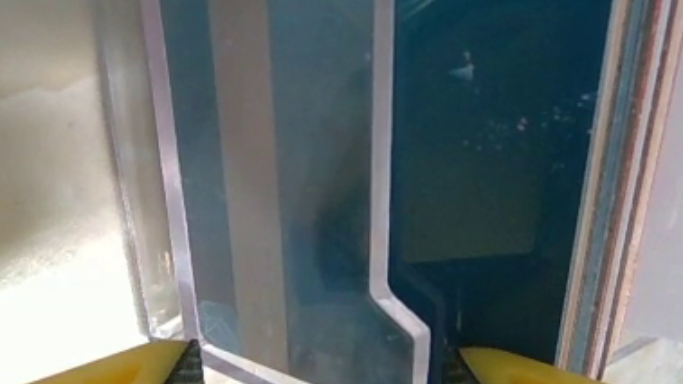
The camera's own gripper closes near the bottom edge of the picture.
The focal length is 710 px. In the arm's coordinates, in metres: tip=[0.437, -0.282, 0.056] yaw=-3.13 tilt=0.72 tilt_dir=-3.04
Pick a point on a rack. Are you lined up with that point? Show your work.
Rack: at (280, 224)
Where the gripper would land if it went straight down: (324, 377)
Gap right in the image ≈ -0.002 m
Gap up in the image ≈ 0.022 m
Image right, in the arm's axes = (cos(yaw), sin(yaw)) = (cos(-3.13), sin(-3.13)) = (-1.000, -0.012)
Image up, in the arm's axes = (-sin(yaw), cos(yaw)) = (0.012, -1.000)
Move = gap right × image right + gap up × image up = -0.002 × (-1.000, -0.012) + 0.022 × (0.012, -1.000) = (0.002, -0.022) m
Target = tip + move = (0.437, -0.282) + (0.002, -0.022) = (0.439, -0.304) m
Distance to move = √(0.002² + (-0.022)²) = 0.022 m
Lined up (within 0.02 m)? 0.022 ≥ 0.02, so no
